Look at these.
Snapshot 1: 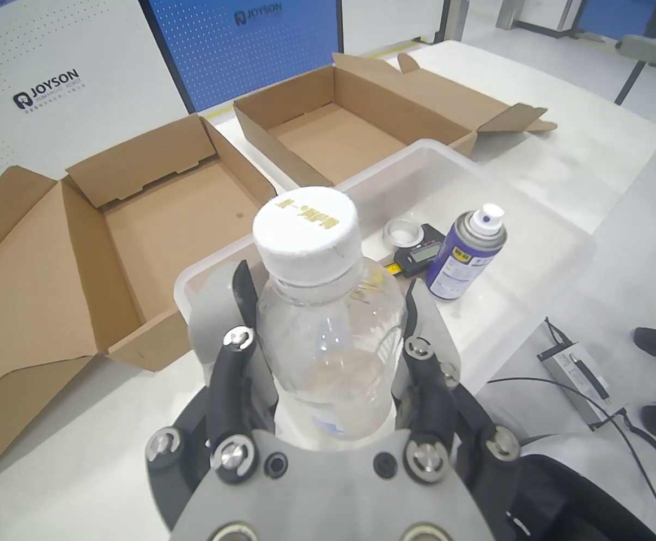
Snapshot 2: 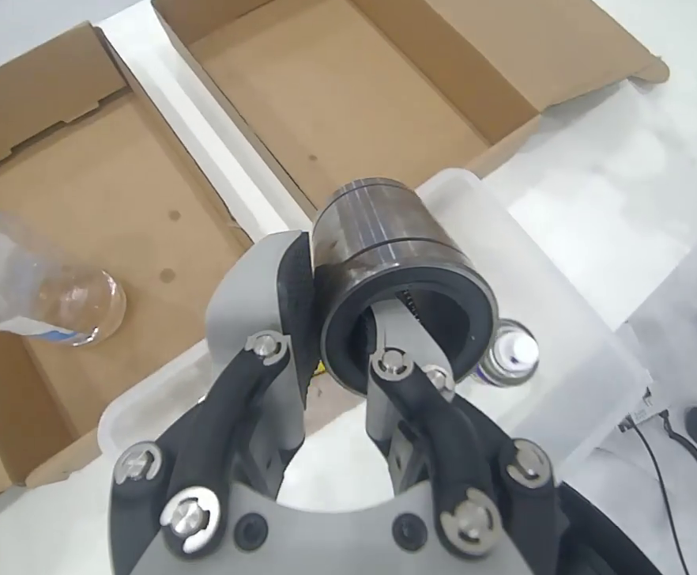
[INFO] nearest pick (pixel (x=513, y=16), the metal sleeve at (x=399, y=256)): the metal sleeve at (x=399, y=256)
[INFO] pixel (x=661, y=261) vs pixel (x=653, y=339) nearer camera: pixel (x=661, y=261)
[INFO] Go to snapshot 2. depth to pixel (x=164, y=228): 33.9 cm
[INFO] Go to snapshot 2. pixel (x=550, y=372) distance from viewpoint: 34.2 cm
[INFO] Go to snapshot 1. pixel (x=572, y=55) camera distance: 268.8 cm
